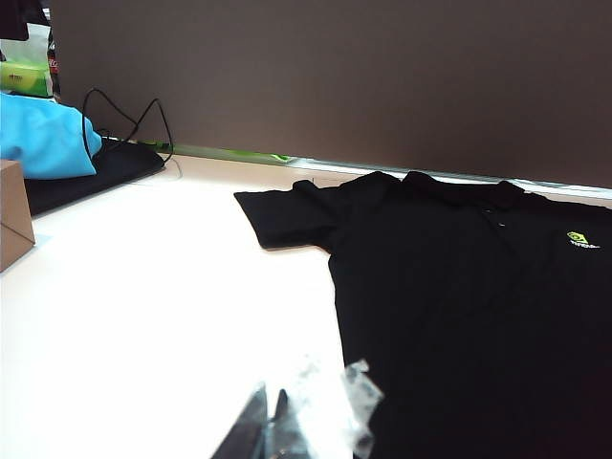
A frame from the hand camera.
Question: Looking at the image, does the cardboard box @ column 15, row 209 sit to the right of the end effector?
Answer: no

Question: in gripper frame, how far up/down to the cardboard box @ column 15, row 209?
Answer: down 10.5 centimeters

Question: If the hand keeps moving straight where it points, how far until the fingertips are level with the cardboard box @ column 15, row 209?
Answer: 30.7 centimeters

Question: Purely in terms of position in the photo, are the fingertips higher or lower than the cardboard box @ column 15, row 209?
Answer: lower

